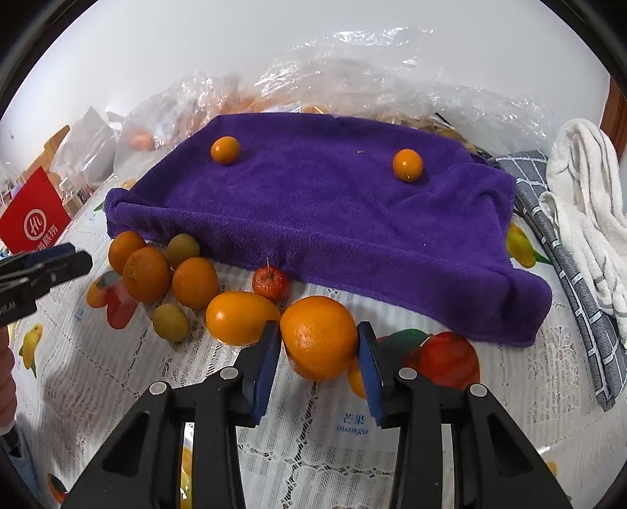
Checking: how far is the surface at [253, 63] from my camera right now? Answer in a sentence. -> As far as I can tell, the surface at [253, 63] is 29.2 cm from the camera.
Compute the depth of the surface at [296, 78] in camera coordinates. Answer in a sentence. -> Seen from the camera, the surface at [296, 78] lies at a depth of 27.3 cm.
From where this photo was taken, how far away is the surface at [314, 190]? Answer in a sentence. -> The camera sees the surface at [314, 190] at a depth of 21.1 cm.
